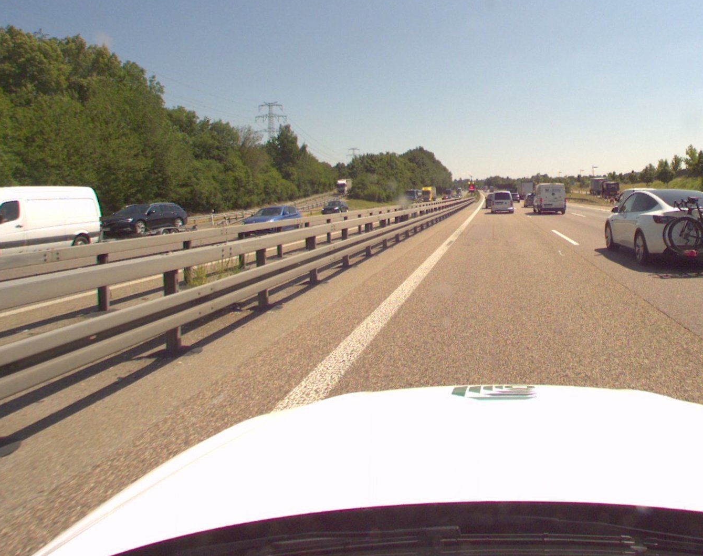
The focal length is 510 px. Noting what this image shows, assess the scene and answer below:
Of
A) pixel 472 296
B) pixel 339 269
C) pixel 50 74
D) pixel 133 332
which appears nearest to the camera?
pixel 133 332

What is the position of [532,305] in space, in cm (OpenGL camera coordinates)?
(246, -41, -667)

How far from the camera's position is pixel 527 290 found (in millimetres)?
7862

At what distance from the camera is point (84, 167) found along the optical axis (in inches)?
1871

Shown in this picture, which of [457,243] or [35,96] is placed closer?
[457,243]

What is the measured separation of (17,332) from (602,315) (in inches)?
285

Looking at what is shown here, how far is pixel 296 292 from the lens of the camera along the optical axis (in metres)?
9.01

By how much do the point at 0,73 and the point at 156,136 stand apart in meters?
12.9

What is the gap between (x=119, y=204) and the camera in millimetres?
24929

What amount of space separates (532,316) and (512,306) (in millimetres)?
678

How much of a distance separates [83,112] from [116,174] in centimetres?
923

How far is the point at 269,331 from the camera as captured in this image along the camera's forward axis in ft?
21.7

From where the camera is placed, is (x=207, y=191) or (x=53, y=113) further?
(x=207, y=191)

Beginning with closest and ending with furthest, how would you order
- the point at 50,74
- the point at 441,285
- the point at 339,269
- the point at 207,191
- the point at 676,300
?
the point at 676,300
the point at 441,285
the point at 339,269
the point at 50,74
the point at 207,191

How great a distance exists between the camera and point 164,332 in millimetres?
5165

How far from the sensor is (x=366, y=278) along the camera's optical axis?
10004 millimetres

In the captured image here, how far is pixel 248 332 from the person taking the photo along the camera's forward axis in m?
6.51

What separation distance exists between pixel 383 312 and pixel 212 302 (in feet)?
6.99

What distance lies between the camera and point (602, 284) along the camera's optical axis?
25.8 ft

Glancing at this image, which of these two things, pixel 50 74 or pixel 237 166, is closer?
pixel 50 74

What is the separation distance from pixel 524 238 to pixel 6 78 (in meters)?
55.0

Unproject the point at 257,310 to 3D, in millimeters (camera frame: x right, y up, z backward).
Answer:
(-1141, -398, -7623)

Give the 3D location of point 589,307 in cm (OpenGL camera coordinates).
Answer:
(318, -44, -643)
